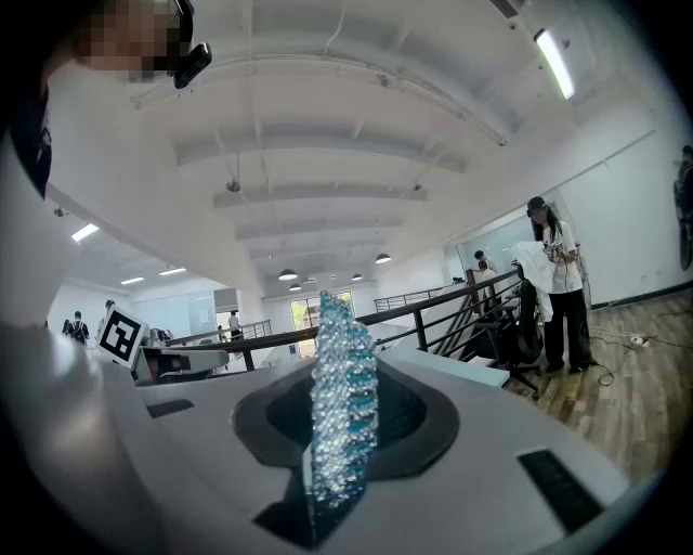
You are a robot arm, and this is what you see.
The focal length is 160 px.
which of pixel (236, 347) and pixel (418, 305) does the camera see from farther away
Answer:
pixel (418, 305)
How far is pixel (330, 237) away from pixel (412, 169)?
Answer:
3.16 metres
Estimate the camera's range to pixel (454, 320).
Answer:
3.12 metres
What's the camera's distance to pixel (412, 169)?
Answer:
3.16 metres
